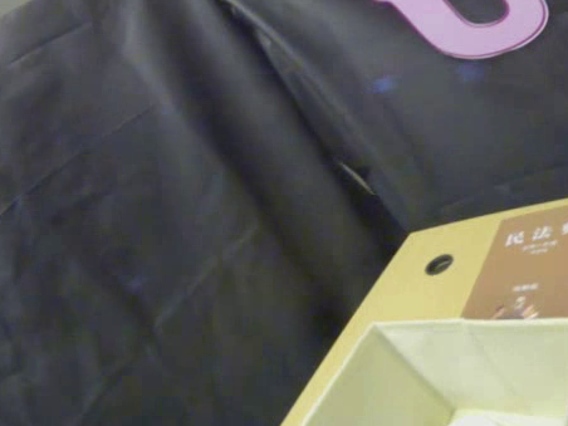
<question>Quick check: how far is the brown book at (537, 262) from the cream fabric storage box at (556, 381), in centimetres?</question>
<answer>approx. 26.6 centimetres</answer>
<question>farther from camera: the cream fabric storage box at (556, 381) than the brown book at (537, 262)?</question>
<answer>no</answer>
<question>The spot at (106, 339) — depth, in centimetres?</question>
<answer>approx. 70.2 centimetres</answer>
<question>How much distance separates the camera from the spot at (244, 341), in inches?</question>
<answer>approx. 32.7 inches</answer>
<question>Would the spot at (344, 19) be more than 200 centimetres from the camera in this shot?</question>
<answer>no</answer>
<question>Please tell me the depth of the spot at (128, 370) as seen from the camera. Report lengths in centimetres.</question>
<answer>approx. 70.1 centimetres</answer>
